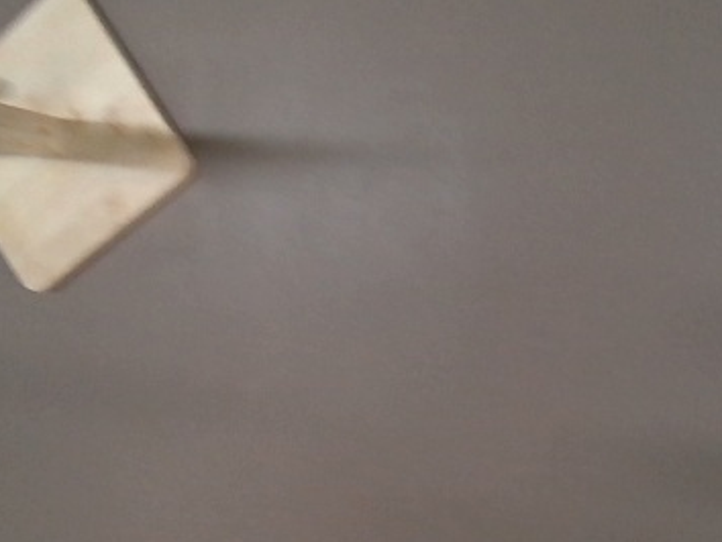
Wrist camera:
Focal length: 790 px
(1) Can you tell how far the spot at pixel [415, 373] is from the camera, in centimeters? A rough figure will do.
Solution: 52 cm
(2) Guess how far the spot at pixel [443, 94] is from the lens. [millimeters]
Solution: 514 mm
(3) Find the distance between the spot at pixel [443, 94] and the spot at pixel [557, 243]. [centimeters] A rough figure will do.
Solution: 12 cm
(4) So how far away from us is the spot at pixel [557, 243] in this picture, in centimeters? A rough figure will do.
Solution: 50 cm
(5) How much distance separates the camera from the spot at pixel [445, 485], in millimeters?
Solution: 519 mm
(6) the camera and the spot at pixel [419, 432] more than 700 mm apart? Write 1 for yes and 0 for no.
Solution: 0
